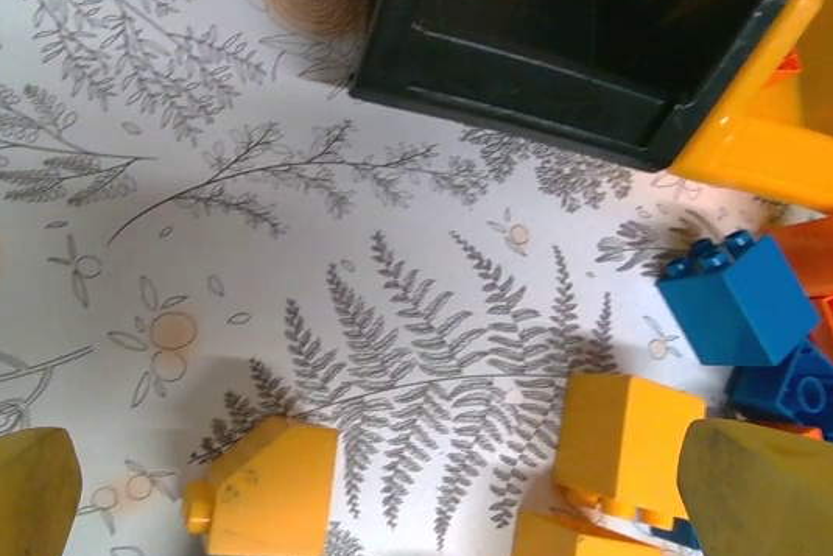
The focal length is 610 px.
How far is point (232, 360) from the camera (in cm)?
18.2
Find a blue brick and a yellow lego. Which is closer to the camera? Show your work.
Blue brick: at (735, 299), depth ≈ 21.4 cm
Yellow lego: at (268, 486), depth ≈ 14.8 cm
Comparison: 14.8 < 21.4
Closer: yellow lego
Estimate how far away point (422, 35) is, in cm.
17.3
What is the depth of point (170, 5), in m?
0.198
